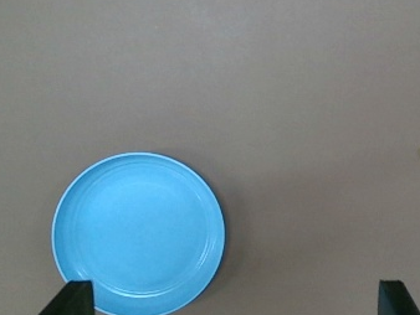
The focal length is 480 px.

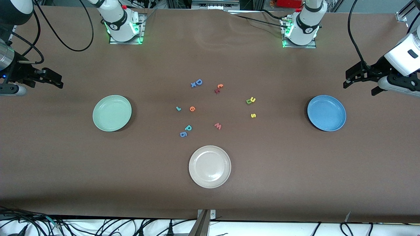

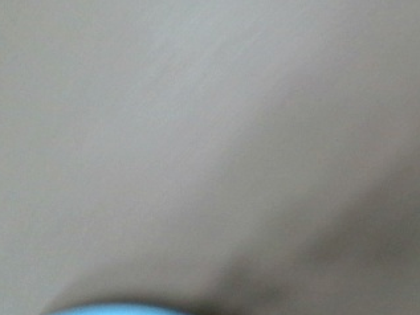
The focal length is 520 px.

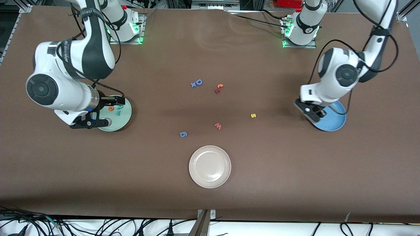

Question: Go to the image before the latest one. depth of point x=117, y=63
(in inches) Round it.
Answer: I'd say 10 in.

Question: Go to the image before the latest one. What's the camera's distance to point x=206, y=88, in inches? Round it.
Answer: The depth is 10 in.

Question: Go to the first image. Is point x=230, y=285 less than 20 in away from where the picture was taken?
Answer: No.

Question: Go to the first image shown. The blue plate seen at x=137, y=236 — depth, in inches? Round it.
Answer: Maybe 24 in.

